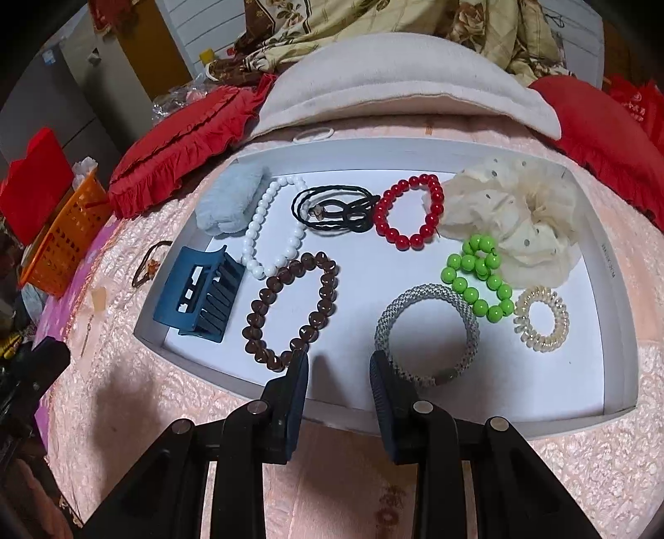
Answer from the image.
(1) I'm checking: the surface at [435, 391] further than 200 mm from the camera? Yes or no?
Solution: no
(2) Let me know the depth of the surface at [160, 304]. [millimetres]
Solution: 157 mm
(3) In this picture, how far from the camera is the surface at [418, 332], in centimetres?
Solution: 13.5 cm
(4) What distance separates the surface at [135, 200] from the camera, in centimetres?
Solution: 27.0 cm
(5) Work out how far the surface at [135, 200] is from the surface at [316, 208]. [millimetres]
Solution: 292 mm
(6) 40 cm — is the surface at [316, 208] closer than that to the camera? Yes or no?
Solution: yes
